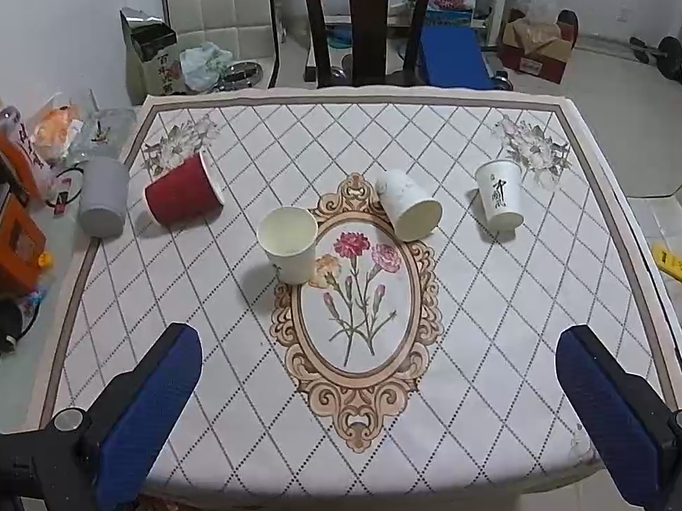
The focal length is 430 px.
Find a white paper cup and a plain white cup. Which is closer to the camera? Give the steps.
White paper cup: at (499, 179), depth ≈ 60.8 cm
Plain white cup: at (289, 230), depth ≈ 50.9 cm
Depths: 50.9 < 60.8
Closer: plain white cup
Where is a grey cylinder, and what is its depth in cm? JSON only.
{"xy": [103, 204], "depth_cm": 54.0}
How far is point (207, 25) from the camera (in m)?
1.375
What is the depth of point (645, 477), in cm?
6.3
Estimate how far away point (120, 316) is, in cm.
50.3
